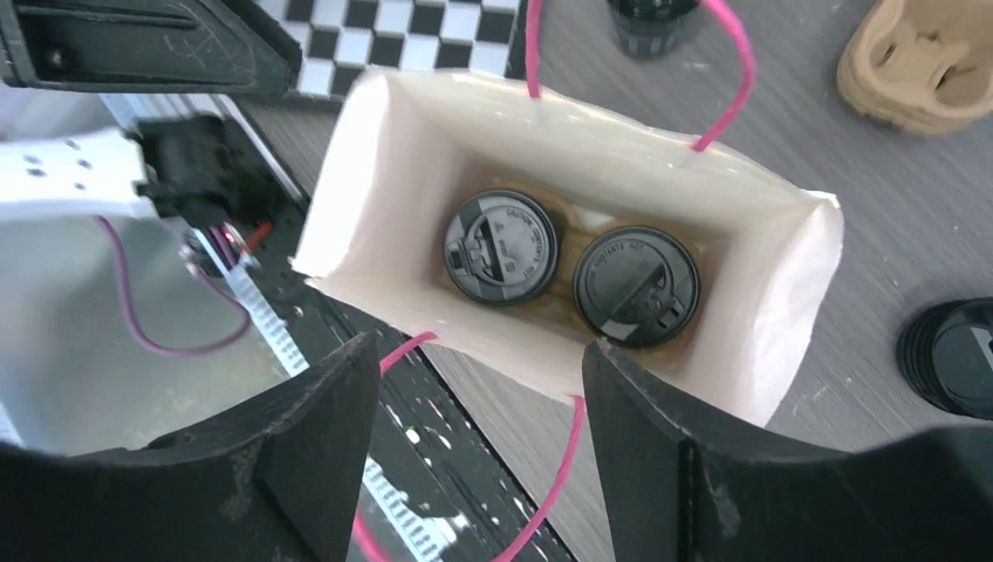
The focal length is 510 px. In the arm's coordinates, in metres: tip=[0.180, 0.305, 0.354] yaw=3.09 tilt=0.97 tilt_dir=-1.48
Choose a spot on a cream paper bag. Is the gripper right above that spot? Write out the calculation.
Cream paper bag: at (446, 135)
Spot straight below the gripper: (556, 335)
Error right in the picture: about -0.056 m
Error up in the picture: about 0.128 m
Picture right, in the arm's axes = (cos(yaw), sin(yaw)) = (cos(3.09), sin(3.09)) = (-0.999, 0.052)
Picture up, in the arm's axes = (-sin(yaw), cos(yaw)) = (-0.052, -0.999)
Move = error right * picture right + error up * picture up = -0.056 * (-0.999, 0.052) + 0.128 * (-0.052, -0.999) = (0.049, -0.131) m
Goal = tip + move = (0.180, 0.305) + (0.049, -0.131) = (0.229, 0.174) m
Length of the move = sqrt(0.049^2 + (-0.131)^2) = 0.140 m
Lined up (within 0.02 m)? 0.140 >= 0.02, so no
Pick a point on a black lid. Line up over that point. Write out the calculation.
Black lid: at (636, 280)
Spot straight below the gripper: (556, 335)
Error right in the picture: about 0.065 m
Error up in the picture: about 0.041 m
Picture right, in the arm's axes = (cos(yaw), sin(yaw)) = (cos(3.09), sin(3.09)) = (-0.999, 0.052)
Picture up, in the arm's axes = (-sin(yaw), cos(yaw)) = (-0.052, -0.999)
Move = error right * picture right + error up * picture up = 0.065 * (-0.999, 0.052) + 0.041 * (-0.052, -0.999) = (-0.067, -0.038) m
Goal = tip + move = (0.180, 0.305) + (-0.067, -0.038) = (0.113, 0.267) m
Length of the move = sqrt((-0.067)^2 + (-0.038)^2) = 0.077 m
Lined up to begin with (within 0.02 m)? 0.077 >= 0.02, so no
